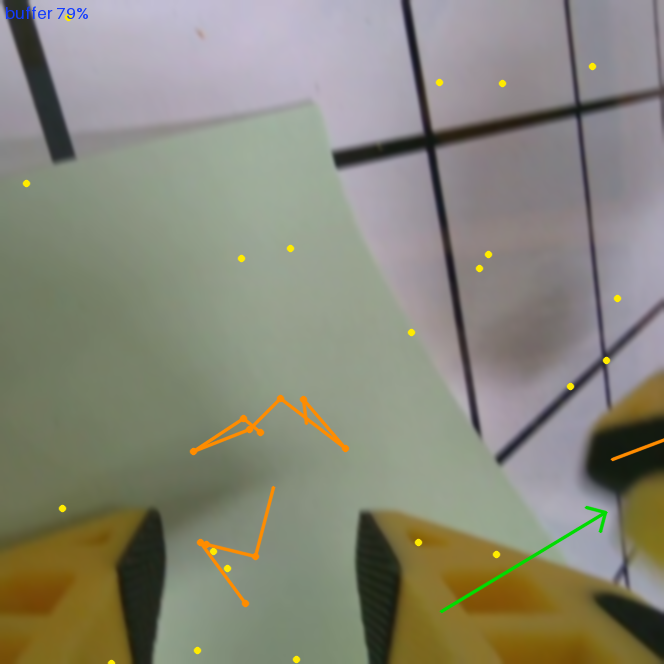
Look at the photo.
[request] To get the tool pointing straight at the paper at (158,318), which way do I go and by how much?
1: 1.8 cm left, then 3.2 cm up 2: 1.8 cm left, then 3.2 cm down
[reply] 1
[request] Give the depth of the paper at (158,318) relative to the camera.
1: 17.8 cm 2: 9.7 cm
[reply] 2
